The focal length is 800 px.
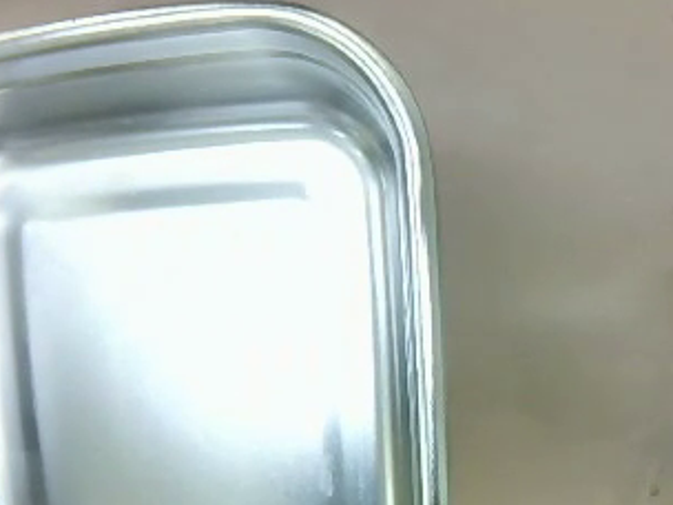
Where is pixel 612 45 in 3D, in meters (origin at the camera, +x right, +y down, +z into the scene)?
(0.117, -0.092, 0.326)

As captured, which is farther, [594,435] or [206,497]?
[594,435]

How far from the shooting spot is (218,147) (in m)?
0.220

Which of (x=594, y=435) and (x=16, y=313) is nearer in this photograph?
(x=16, y=313)

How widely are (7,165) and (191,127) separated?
5.8cm

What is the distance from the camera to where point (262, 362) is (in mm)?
228

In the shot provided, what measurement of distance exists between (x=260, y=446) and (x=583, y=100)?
0.201 m

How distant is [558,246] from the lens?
32.6 cm

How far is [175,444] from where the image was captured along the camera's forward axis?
233 mm

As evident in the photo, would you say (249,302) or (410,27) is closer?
(249,302)

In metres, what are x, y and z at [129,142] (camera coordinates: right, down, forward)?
(-0.058, -0.032, 0.221)

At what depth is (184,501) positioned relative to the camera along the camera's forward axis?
0.234 metres

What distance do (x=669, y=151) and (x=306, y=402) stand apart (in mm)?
196

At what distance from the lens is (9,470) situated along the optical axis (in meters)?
0.238

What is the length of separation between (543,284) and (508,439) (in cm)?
6.7

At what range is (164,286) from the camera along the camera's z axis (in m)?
0.226

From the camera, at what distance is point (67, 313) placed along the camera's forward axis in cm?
23.2

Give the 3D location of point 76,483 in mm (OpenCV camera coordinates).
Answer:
(-85, 73, 241)

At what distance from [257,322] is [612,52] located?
8.00 inches

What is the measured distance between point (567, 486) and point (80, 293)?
21.6 centimetres

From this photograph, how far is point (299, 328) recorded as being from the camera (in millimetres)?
227
